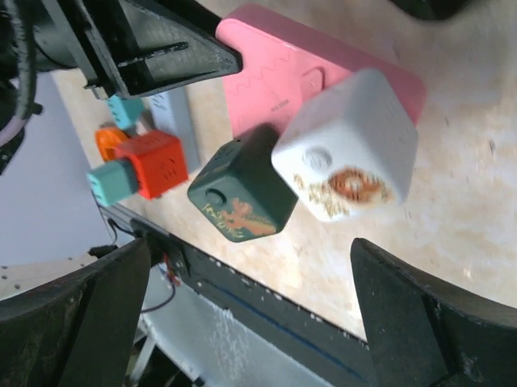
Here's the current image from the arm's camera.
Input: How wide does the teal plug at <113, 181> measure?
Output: 2.0 in.
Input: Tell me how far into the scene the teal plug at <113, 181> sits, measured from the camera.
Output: 15.1 in.
